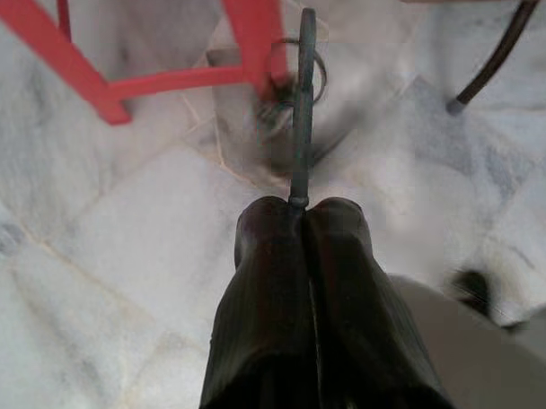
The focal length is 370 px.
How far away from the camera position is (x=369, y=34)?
643mm

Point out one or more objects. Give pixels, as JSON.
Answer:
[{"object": "thin metal key ring", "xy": [303, 92]}]

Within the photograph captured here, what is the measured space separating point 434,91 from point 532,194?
249mm

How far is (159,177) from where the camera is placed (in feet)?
2.073

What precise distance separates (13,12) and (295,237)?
439 mm

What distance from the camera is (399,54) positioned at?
0.640 meters

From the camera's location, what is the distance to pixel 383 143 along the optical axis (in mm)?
632

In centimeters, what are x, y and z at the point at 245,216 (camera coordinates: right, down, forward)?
(-0.7, 0.3, 9.3)

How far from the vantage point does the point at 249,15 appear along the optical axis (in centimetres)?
39.4

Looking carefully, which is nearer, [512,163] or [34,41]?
[34,41]

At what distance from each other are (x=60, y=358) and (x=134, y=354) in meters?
0.128

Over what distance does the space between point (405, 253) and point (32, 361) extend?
2.193 ft

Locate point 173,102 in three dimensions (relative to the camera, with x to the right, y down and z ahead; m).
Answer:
(-0.177, -0.181, 0.639)

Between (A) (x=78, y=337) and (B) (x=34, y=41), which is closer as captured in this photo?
(B) (x=34, y=41)

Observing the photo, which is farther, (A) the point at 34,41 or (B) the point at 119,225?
(B) the point at 119,225

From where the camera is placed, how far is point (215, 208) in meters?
0.627

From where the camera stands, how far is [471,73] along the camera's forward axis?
0.636m

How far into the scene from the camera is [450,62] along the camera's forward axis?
2.092 feet
